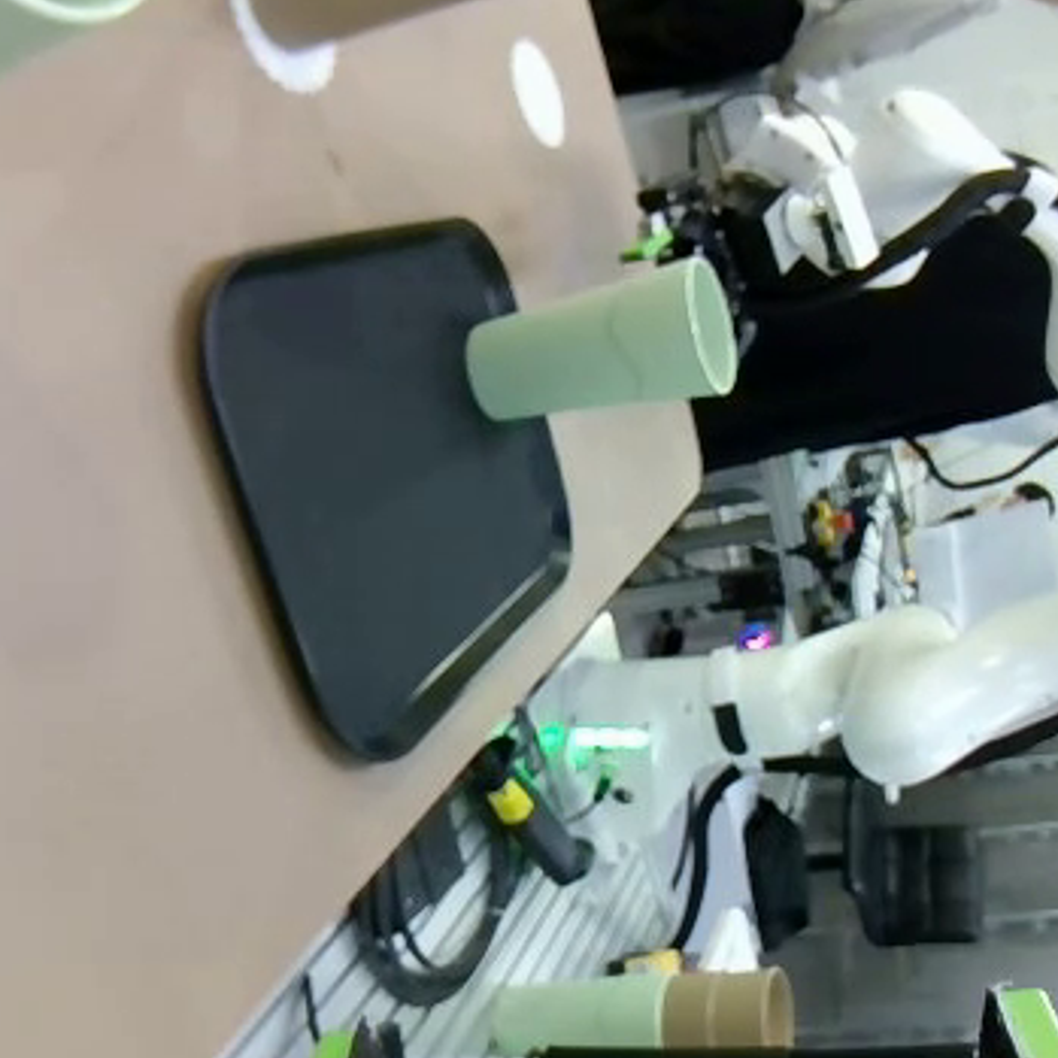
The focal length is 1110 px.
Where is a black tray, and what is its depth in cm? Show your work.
Location: (404, 516)
Opposite edges: (331, 240), (453, 700)
Apparent span = sqrt((453 - 331)^2 + (700 - 240)^2) = 476 px
True span ≈ 26.5 cm
Depth = focal length * true span / apparent span = 1110 * 26.5 / 476 = 61.8 cm
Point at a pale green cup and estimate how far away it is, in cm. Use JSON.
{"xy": [641, 338], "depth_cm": 64.5}
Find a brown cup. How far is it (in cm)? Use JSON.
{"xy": [716, 1011], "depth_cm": 83.7}
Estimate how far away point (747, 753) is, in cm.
107.7
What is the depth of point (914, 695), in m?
0.934
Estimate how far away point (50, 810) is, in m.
0.361
